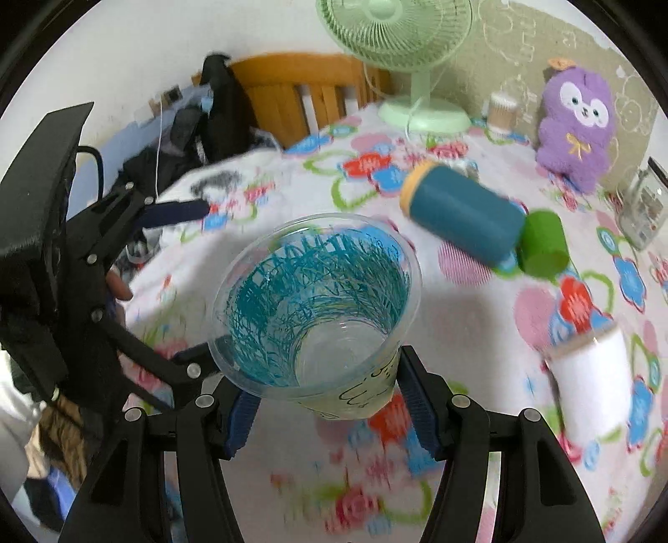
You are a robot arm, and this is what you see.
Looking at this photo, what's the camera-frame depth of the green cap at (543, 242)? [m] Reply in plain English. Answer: The distance between the lens and the green cap at (543, 242) is 0.162 meters.
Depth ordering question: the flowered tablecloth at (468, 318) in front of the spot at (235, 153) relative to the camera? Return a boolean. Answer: true
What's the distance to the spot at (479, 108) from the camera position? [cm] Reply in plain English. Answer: The distance between the lens and the spot at (479, 108) is 36.1 centimeters.
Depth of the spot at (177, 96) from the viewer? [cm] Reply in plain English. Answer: From where the picture was taken, the spot at (177, 96) is about 79.7 centimeters away.
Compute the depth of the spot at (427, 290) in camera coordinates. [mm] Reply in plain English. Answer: The depth of the spot at (427, 290) is 204 millimeters.
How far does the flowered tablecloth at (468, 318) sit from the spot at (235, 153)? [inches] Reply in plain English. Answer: The segment joining the spot at (235, 153) and the flowered tablecloth at (468, 318) has a length of 34.6 inches.
